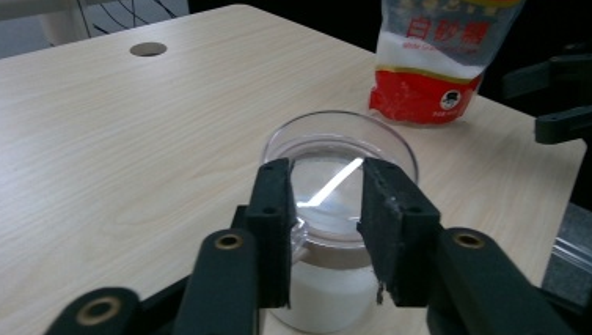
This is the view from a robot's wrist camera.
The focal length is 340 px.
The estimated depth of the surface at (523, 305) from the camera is 5.3 centimeters.
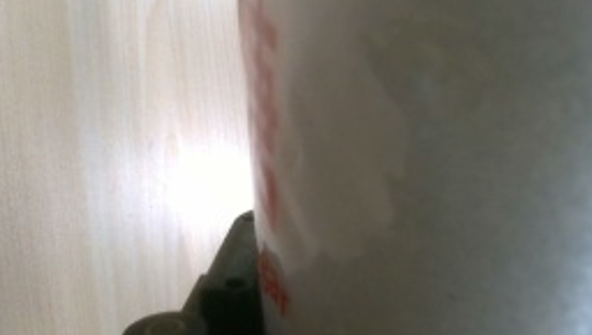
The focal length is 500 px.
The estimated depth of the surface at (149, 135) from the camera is 24.8 centimeters.
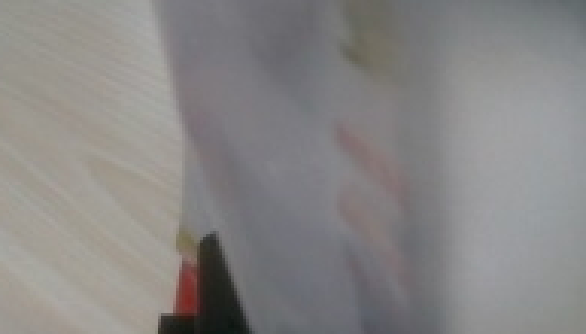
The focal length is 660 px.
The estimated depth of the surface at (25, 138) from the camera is 26.1 centimeters.
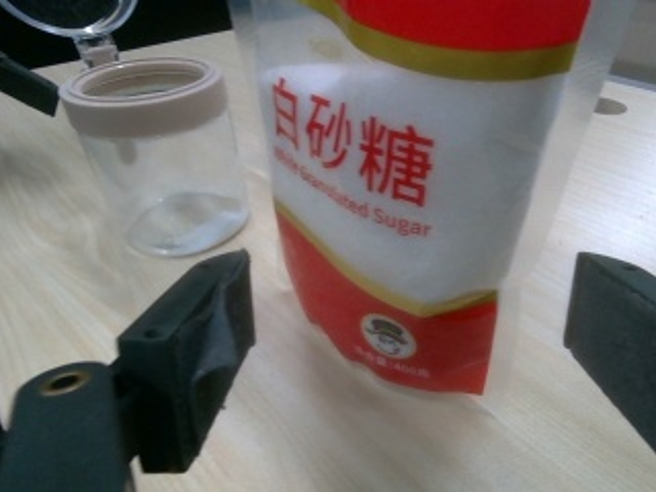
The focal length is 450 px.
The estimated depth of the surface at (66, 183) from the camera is 35.1 centimeters.
